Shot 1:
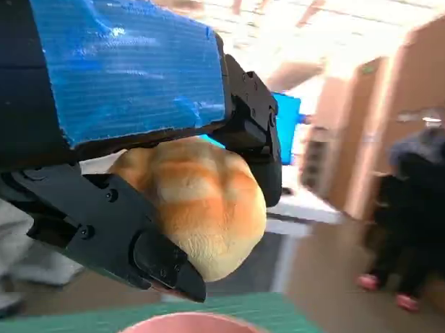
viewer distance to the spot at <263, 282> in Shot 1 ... 4.5 feet.
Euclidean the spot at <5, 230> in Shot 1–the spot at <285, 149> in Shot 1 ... 4.2 feet.
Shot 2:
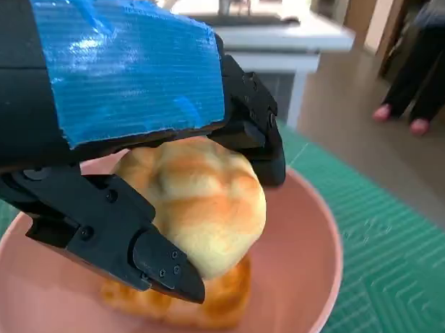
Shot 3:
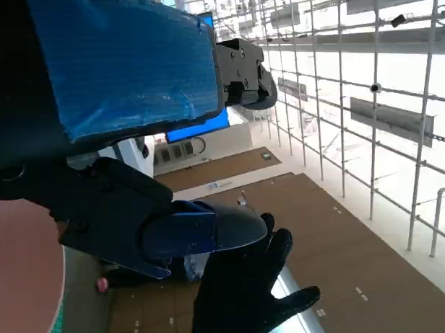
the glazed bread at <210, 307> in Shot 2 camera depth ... 0.6 feet.
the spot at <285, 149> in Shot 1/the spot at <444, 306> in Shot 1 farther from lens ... The spot at <444, 306> in Shot 1.
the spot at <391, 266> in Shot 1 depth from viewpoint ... 7.3 feet.
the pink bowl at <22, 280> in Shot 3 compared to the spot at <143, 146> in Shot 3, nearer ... The pink bowl at <22, 280> in Shot 3.
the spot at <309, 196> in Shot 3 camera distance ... 11.2 feet.
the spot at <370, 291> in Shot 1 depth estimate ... 7.3 feet.
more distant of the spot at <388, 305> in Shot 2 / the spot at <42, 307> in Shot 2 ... The spot at <388, 305> in Shot 2.
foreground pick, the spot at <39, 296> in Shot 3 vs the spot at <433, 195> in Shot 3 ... The spot at <39, 296> in Shot 3.
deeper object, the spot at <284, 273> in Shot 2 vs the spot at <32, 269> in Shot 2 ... The spot at <284, 273> in Shot 2.
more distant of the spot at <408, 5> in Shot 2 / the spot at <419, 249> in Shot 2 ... The spot at <408, 5> in Shot 2.
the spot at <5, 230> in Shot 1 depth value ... 3.8 feet.
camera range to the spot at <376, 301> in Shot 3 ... 6.4 feet.
